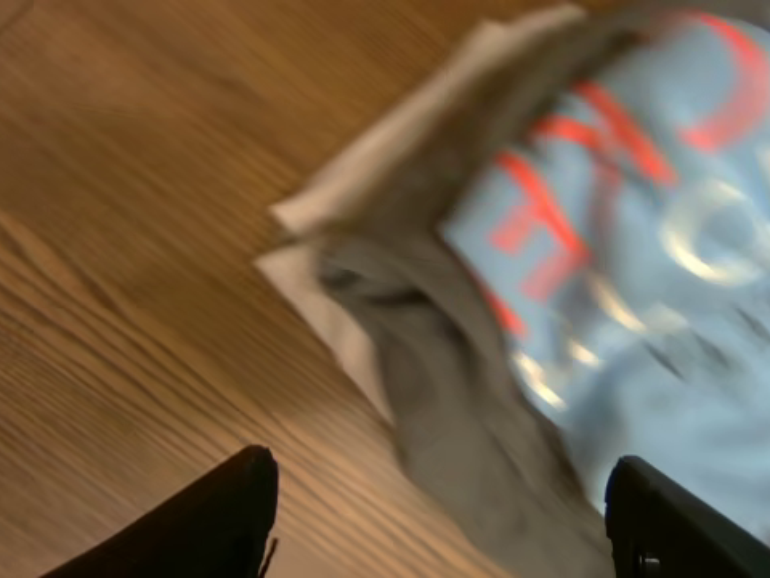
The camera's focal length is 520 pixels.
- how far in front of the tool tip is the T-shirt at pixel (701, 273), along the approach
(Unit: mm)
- 105mm.
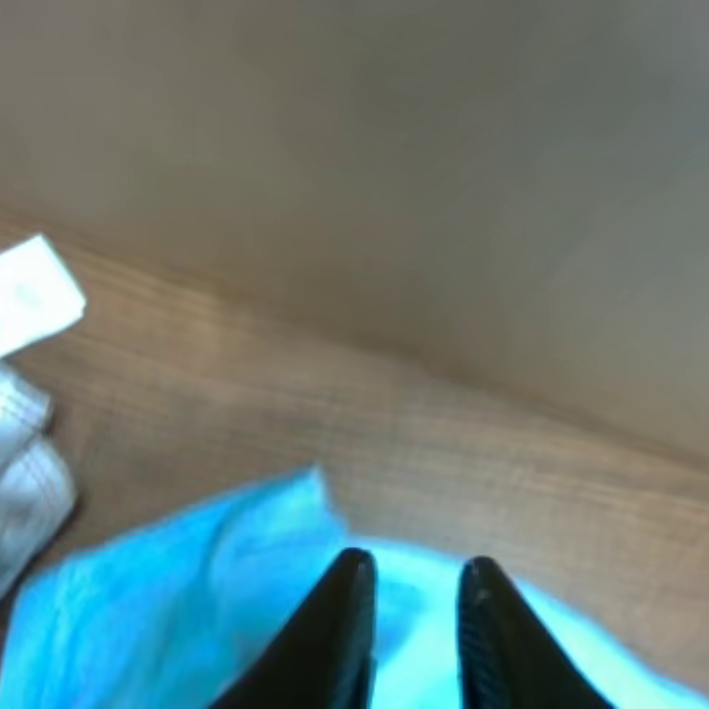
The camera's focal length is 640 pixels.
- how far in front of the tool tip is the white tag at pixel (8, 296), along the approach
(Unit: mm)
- 163mm.
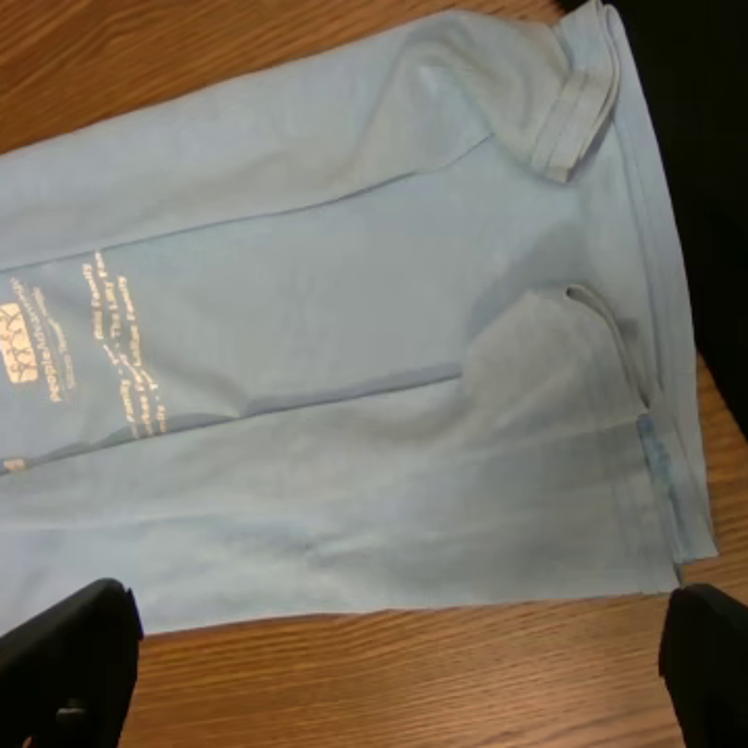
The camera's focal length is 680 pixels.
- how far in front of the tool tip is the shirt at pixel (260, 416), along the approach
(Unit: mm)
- 210mm.
